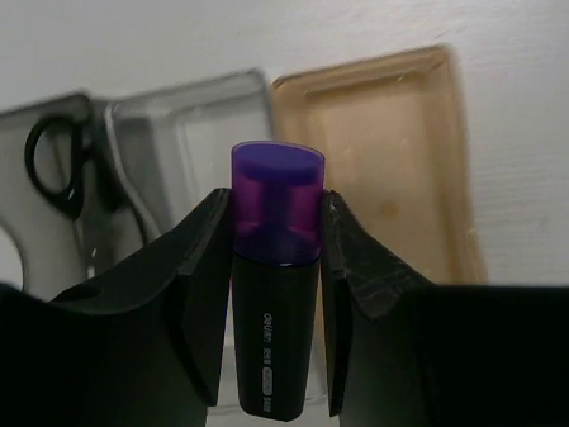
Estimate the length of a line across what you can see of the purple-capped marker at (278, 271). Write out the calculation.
Physical span ≈ 7.9 cm
Endpoints: (278, 143), (278, 418)
Span in the image = 418 − 143 = 275 px
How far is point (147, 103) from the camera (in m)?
0.302
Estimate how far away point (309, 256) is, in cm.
13.4
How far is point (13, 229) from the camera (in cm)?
27.4
